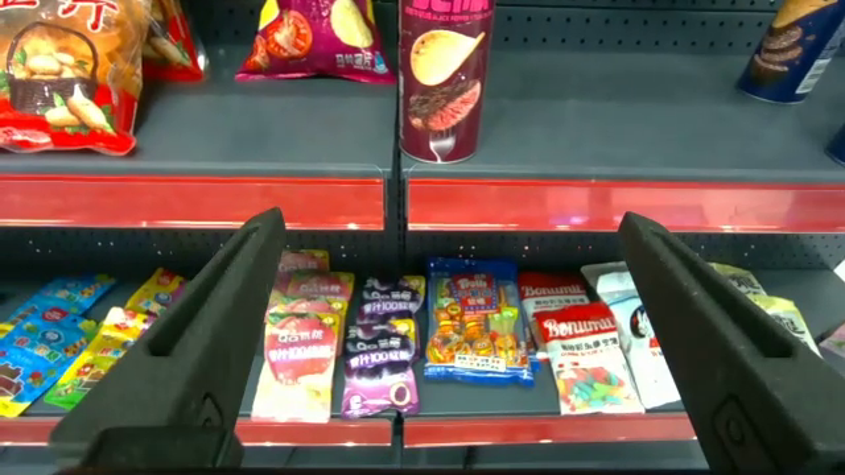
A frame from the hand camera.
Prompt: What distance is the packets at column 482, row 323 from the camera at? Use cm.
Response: Approximately 68.2 cm.

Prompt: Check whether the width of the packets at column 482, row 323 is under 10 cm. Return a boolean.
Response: False

